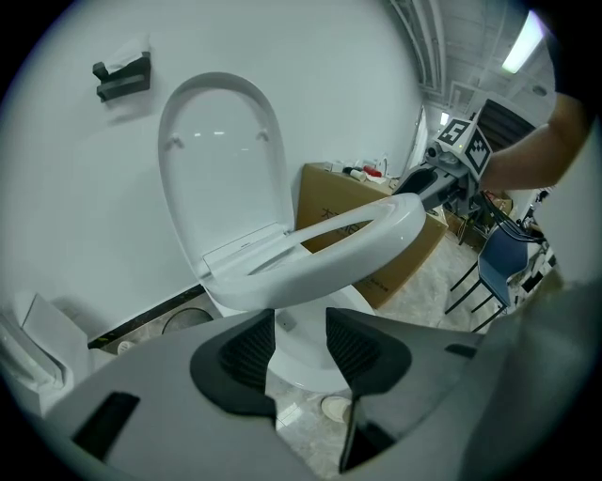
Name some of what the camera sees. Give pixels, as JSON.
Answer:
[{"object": "toilet seat", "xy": [329, 264]}]

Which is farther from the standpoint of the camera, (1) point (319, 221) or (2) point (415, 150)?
(2) point (415, 150)

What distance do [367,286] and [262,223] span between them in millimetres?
727

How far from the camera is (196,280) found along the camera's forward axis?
716mm

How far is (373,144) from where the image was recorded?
1295 millimetres

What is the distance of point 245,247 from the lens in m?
0.460

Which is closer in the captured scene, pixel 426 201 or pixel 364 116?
pixel 426 201

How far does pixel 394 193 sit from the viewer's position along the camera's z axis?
23.7cm

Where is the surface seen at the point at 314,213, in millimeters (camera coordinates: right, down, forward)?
(90, -178, 911)

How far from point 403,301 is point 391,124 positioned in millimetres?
2066

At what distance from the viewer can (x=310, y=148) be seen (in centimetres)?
79.5

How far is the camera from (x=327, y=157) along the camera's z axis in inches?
36.89

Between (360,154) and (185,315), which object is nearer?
(185,315)

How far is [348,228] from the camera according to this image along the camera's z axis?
76.3cm

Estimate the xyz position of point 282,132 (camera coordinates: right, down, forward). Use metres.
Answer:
(-0.092, -0.550, 0.615)

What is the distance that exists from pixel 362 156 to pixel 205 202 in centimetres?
149.3

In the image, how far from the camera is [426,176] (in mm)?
205

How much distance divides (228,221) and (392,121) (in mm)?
2257
